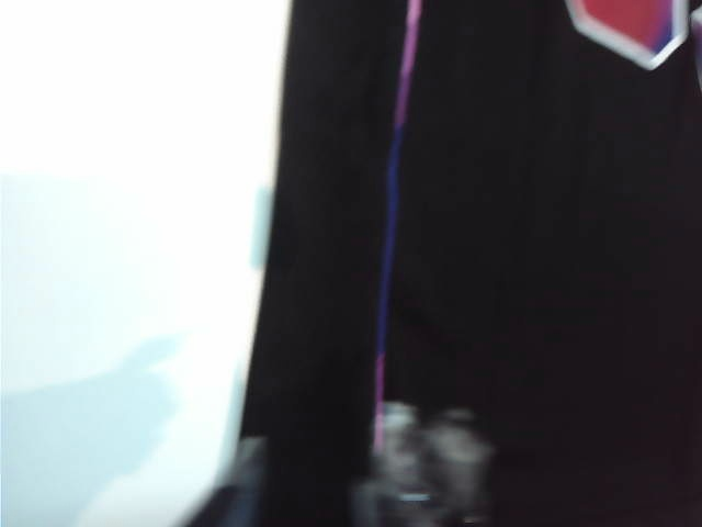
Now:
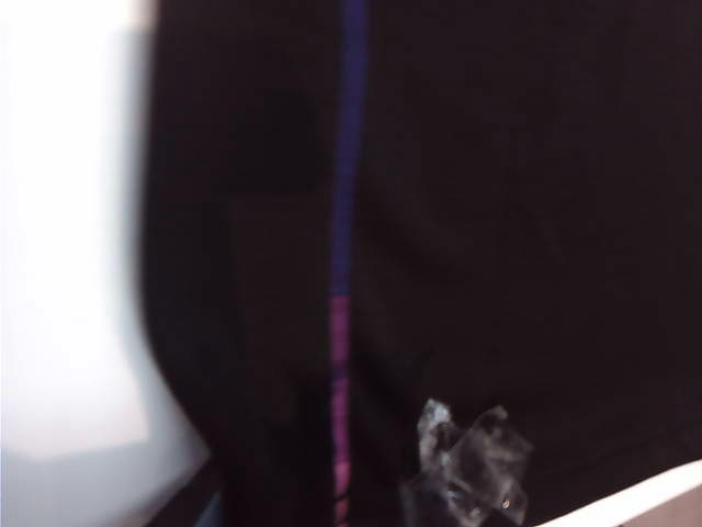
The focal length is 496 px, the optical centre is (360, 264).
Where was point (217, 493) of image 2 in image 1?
on the gripper
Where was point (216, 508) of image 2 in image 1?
on the gripper
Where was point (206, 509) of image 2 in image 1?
on the gripper
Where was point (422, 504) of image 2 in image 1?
on the gripper
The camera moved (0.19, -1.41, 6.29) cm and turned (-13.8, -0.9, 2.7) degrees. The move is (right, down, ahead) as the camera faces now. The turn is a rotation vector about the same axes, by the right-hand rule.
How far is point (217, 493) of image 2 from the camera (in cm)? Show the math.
In image 1: it moves with the camera, so can't triangulate
Estimated depth ~ 8.8 cm
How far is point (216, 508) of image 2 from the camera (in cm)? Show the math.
In image 1: it moves with the camera, so can't triangulate
Estimated depth ~ 8.8 cm
